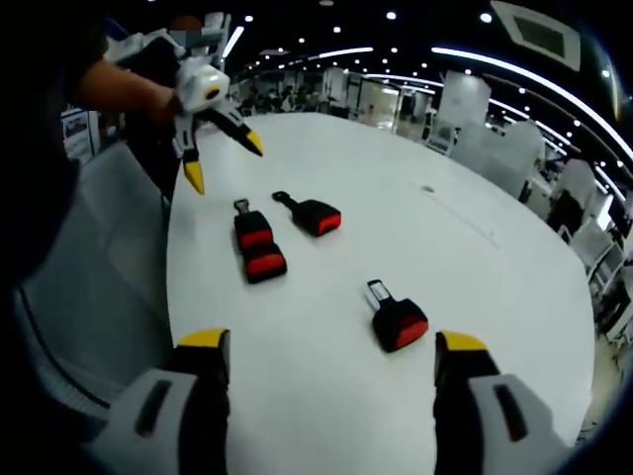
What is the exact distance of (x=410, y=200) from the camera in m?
0.440

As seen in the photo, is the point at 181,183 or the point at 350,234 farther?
the point at 181,183

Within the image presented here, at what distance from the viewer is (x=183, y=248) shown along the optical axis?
27.0cm

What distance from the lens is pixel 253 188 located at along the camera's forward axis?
42.5cm

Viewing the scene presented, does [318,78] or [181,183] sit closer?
[181,183]

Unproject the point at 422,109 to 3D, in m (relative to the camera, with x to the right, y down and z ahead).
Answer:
(2.667, -3.508, 4.272)

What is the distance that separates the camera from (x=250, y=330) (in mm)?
193

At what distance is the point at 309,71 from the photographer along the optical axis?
4756 millimetres

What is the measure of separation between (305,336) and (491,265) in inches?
13.69

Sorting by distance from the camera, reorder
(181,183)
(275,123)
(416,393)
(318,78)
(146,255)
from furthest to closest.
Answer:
(318,78), (275,123), (181,183), (146,255), (416,393)

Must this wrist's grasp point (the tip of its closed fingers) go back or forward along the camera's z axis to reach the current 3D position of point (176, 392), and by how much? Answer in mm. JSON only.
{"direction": "back", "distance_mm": 81}

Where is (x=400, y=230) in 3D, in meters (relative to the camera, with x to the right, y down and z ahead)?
(0.135, -0.020, 0.347)

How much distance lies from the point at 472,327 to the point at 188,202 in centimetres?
54.1

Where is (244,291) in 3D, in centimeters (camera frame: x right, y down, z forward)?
(-9.1, 5.9, 22.9)

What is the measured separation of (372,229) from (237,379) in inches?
11.46

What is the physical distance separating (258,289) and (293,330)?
0.066 m

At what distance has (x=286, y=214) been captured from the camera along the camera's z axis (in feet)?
1.170

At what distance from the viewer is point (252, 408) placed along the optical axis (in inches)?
5.18

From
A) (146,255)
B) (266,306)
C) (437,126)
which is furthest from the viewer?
(437,126)

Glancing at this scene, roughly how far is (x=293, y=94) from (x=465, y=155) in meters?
5.485

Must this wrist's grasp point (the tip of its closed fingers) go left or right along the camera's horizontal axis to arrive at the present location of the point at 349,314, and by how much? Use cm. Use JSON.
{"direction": "right", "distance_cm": 2.6}

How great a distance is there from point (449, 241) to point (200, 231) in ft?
1.437

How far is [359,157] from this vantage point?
0.646 metres

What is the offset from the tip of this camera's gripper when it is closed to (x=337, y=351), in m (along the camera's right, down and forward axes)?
(0.011, 0.046, 0.059)

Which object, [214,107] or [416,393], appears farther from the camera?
[214,107]

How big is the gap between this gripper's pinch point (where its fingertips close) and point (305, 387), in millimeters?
77

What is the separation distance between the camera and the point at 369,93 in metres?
4.615
